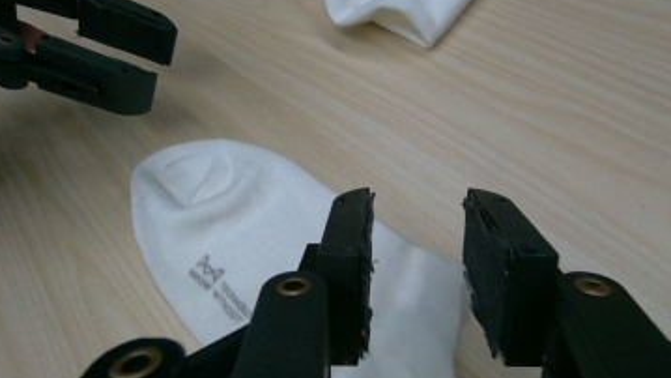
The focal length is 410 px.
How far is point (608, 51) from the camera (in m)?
0.200
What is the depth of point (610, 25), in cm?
20.8
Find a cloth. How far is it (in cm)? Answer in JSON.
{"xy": [414, 2], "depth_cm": 20.9}
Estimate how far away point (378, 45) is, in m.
0.225
